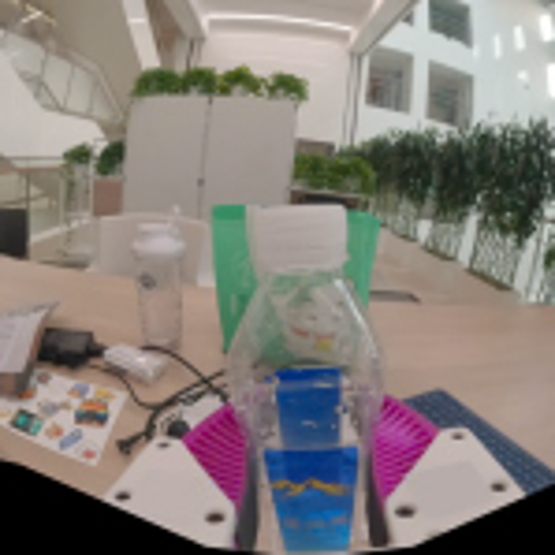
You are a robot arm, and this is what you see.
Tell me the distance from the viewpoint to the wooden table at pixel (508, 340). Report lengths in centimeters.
66.4 cm

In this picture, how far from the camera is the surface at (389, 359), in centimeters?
58.2 cm

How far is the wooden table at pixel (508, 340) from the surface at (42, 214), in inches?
210.0 in

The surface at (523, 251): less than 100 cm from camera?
no

